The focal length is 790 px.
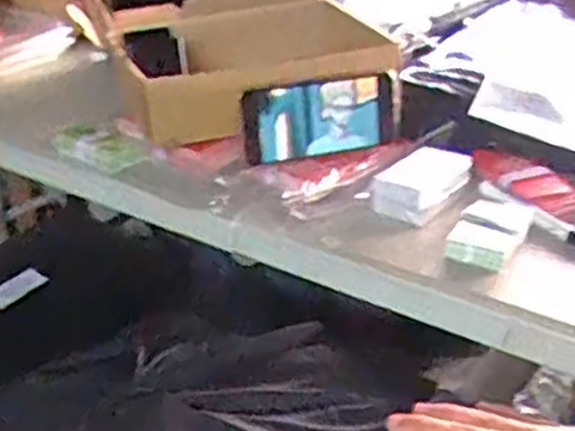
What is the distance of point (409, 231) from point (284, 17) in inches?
16.69

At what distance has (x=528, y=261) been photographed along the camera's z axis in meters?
0.67

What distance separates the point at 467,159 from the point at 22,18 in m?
0.82

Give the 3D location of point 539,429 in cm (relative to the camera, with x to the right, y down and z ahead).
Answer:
(16.7, 14.1, 51.5)

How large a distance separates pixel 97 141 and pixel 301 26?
0.32 meters

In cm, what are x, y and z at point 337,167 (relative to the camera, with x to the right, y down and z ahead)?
(4.9, -4.8, 77.4)

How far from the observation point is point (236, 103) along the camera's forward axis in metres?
0.74

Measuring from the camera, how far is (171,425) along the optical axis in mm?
552

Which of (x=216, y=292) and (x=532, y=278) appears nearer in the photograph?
(x=532, y=278)

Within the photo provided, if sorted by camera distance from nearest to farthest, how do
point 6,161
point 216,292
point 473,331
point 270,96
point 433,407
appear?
point 433,407, point 473,331, point 270,96, point 6,161, point 216,292

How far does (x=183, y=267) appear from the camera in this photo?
4.065 feet

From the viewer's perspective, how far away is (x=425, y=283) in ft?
2.12

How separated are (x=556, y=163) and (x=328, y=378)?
0.35 metres

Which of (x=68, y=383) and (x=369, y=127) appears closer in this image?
(x=68, y=383)

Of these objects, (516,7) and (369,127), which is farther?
(516,7)

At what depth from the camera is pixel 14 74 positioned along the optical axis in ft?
3.63

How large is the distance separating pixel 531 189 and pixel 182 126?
0.34m

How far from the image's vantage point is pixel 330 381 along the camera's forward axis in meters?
0.59

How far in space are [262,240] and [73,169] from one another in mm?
263

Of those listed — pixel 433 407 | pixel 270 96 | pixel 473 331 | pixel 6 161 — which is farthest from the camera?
pixel 6 161

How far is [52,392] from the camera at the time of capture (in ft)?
1.90

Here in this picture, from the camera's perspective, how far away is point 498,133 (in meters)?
0.79

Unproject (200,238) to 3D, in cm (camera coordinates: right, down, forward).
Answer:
(-8.4, 2.3, 76.9)
